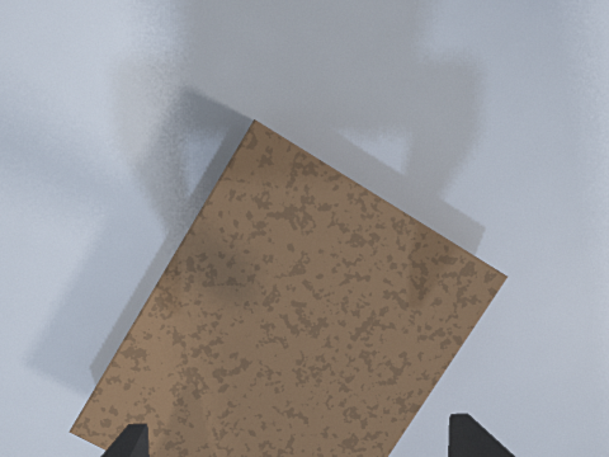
wrist camera vertical offset from the tool axis to the box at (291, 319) 1.2 cm up
wrist camera vertical offset from the tool axis to point (345, 34) 10.1 cm up
wrist camera vertical offset from the tool axis to point (534, 71) 9.0 cm up
Where's point (345, 34) relative to the claw, left or right? right
Point (534, 71), relative to the gripper: left side or right side? right
What forward distance along the gripper's pointing direction separates the fingertips from the box? 5.5 cm
